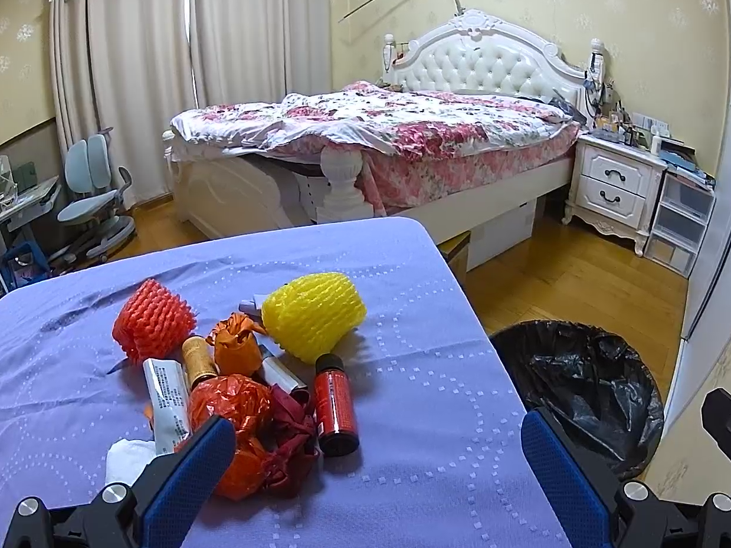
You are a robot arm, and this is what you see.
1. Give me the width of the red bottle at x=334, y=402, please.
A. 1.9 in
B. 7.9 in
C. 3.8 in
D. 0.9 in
D
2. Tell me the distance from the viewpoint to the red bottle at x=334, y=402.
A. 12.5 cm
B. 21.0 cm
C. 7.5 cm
B
